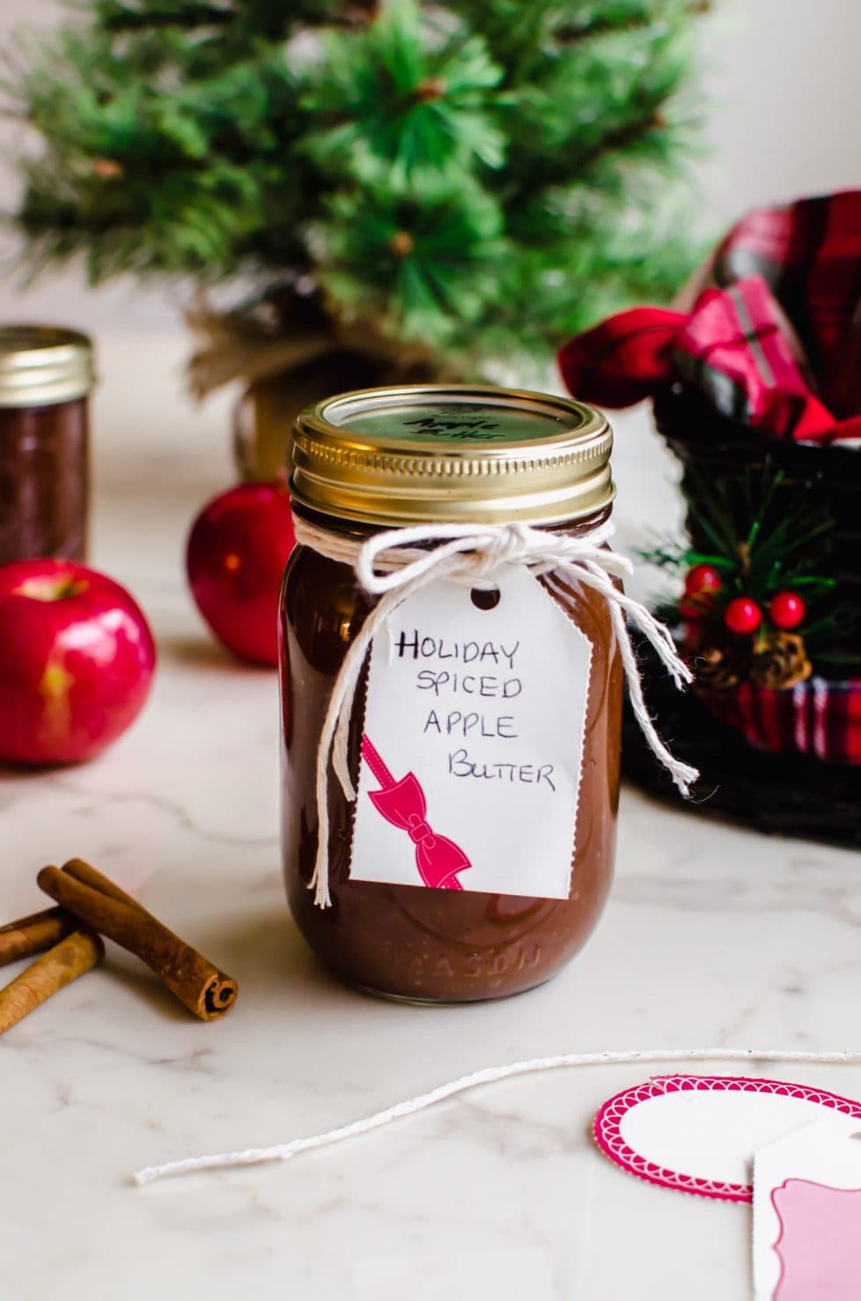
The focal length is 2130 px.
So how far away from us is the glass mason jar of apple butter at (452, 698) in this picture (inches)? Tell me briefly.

Around 18.9 inches.

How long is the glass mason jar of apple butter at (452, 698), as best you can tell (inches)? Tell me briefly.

Somewhere around 5.5 inches.

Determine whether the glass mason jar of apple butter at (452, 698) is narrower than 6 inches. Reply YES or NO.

YES.

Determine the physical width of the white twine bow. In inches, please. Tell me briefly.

About 3.1 inches, judging by the image.

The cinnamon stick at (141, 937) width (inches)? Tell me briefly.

Roughly 0.4 inches.

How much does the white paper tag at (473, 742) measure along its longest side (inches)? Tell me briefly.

Roughly 2.9 inches at its longest.

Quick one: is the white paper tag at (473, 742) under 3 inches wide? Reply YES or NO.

YES.

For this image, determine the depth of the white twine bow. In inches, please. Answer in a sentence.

It's about 18.3 inches away.

